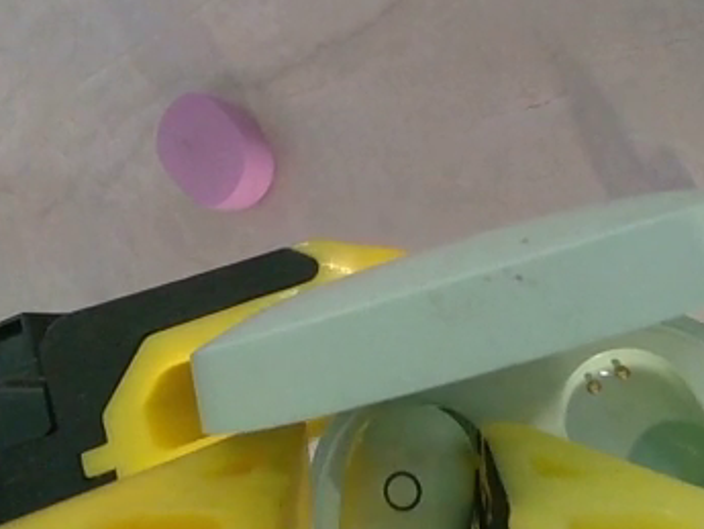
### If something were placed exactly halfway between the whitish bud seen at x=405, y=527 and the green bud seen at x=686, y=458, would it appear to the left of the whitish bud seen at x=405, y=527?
no

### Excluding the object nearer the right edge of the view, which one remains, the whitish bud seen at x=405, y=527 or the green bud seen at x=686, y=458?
the whitish bud

